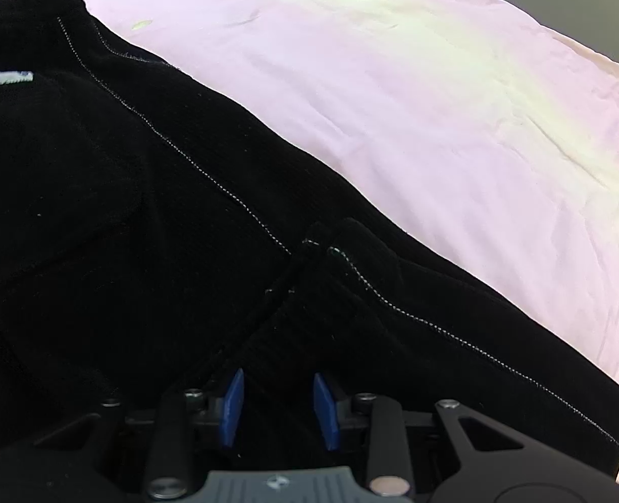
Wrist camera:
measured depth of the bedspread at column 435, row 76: 36.7 centimetres
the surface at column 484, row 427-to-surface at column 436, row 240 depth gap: 17.3 centimetres
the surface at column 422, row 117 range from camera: 31.8 centimetres
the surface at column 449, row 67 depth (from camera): 38.5 centimetres
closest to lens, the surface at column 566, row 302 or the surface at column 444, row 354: The surface at column 444, row 354
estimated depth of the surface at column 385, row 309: 17.3 centimetres
